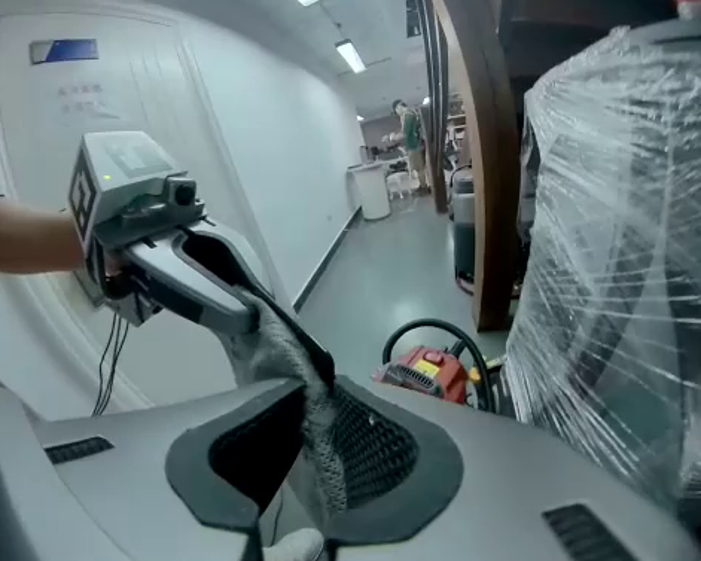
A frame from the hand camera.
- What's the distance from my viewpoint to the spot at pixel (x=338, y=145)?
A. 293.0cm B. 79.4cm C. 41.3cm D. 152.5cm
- A
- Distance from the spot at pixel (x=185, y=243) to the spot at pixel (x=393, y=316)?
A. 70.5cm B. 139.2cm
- B
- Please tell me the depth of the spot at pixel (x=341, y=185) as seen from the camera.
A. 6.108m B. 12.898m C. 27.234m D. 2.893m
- D
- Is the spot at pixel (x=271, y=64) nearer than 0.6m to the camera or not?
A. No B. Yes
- A
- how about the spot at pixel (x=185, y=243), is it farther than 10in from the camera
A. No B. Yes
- A
